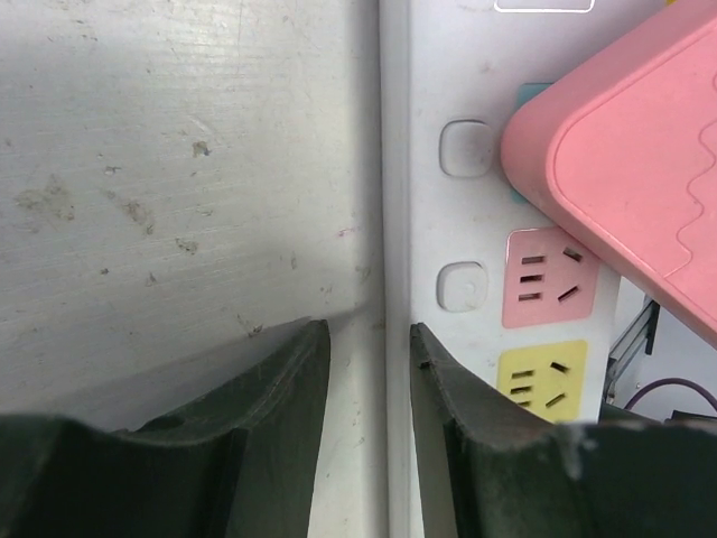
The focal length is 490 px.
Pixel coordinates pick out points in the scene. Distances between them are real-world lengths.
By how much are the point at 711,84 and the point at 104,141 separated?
0.418 feet

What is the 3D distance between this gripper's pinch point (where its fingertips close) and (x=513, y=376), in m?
0.056

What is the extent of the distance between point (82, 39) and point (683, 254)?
0.455 feet

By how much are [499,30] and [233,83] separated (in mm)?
69

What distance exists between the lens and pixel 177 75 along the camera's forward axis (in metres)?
0.105

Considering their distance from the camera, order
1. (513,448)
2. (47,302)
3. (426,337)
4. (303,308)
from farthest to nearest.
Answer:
(303,308) > (426,337) > (47,302) > (513,448)

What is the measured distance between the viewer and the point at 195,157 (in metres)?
0.112

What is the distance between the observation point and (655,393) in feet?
2.138

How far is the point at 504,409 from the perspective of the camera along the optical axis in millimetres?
79

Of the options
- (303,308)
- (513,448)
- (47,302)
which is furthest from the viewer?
(303,308)

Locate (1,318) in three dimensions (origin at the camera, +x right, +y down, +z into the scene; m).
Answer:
(-0.065, 0.009, 0.090)

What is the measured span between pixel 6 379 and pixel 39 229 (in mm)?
29

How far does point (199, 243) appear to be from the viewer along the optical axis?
4.60 inches

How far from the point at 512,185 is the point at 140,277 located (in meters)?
0.096

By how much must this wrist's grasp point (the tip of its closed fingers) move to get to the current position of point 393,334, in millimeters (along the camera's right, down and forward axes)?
(10, 3, 13)

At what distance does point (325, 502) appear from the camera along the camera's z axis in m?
0.175

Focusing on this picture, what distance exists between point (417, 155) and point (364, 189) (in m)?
0.028

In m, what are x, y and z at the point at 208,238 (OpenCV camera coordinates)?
(-0.036, -0.007, 0.118)

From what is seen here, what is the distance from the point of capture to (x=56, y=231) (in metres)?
0.094

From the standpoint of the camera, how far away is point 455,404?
0.082 meters

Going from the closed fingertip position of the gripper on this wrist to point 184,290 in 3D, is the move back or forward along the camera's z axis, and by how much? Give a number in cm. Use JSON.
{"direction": "back", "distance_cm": 3.3}

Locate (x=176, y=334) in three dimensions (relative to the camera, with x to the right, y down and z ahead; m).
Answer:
(-0.043, 0.016, 0.117)

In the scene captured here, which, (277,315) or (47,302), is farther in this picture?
(277,315)

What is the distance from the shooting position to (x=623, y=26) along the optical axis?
132 millimetres

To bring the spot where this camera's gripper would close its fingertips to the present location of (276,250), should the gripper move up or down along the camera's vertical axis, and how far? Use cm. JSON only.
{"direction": "up", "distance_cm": 2.4}

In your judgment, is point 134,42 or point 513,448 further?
point 134,42

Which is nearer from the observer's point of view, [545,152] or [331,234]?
[545,152]
